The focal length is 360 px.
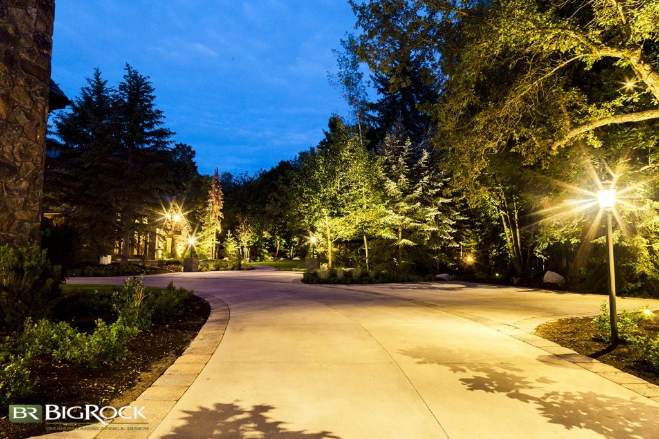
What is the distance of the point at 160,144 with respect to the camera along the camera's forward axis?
23984 millimetres

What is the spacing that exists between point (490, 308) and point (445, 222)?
39.7ft

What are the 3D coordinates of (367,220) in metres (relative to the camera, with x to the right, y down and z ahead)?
(2.18, 0.05, 20.59)

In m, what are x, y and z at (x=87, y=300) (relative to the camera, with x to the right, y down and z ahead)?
(-4.76, 1.59, 7.12)

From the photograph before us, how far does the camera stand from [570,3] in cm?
801

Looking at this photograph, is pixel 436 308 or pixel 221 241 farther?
pixel 221 241

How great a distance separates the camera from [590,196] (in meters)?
11.5

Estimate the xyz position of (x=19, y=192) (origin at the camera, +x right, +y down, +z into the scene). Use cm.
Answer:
(-490, -43, 573)

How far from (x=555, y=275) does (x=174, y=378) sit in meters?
17.4

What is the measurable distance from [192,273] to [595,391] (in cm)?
2198

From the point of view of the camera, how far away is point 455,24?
7891mm

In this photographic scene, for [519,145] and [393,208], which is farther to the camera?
[393,208]

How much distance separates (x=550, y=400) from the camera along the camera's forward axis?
3.66m

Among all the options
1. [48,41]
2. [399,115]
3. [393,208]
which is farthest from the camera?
[399,115]

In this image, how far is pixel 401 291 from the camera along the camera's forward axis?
512 inches

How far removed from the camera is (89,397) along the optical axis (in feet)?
11.5

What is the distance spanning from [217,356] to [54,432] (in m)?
2.11

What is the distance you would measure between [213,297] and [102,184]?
1647 cm

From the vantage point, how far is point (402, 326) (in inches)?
271

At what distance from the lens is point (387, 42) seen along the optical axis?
8.34m

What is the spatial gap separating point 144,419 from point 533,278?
19023 millimetres

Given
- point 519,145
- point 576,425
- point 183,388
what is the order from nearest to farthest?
point 576,425 → point 183,388 → point 519,145

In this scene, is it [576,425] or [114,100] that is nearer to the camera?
[576,425]
